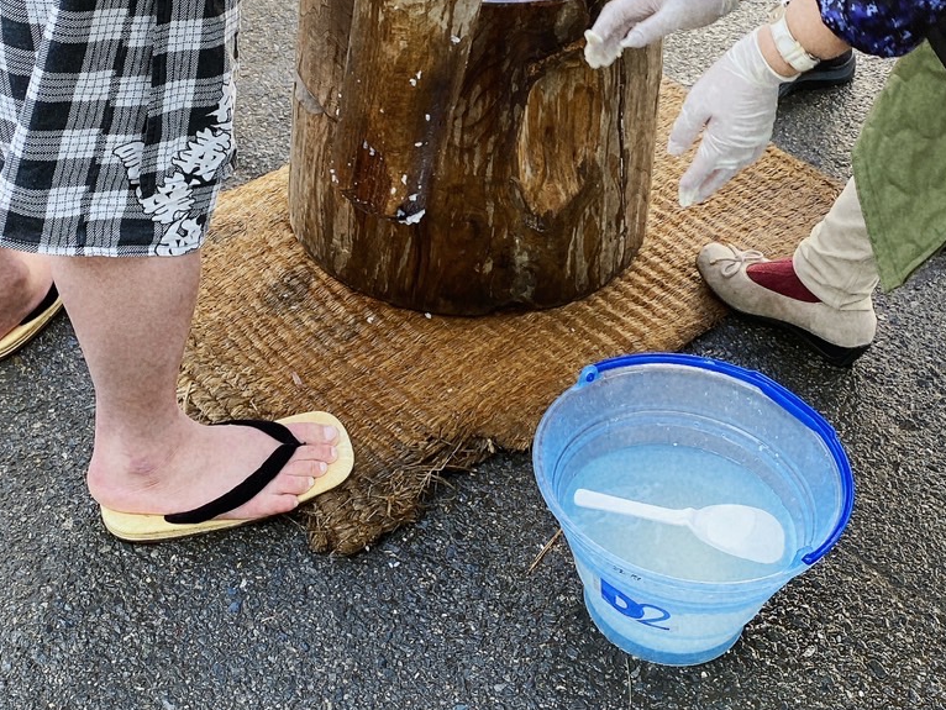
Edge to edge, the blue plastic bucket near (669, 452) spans 0.30 metres.
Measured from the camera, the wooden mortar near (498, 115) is 2.06 metres away.
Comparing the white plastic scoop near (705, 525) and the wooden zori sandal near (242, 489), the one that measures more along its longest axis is the wooden zori sandal.
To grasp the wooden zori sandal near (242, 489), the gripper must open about 0.10 metres.
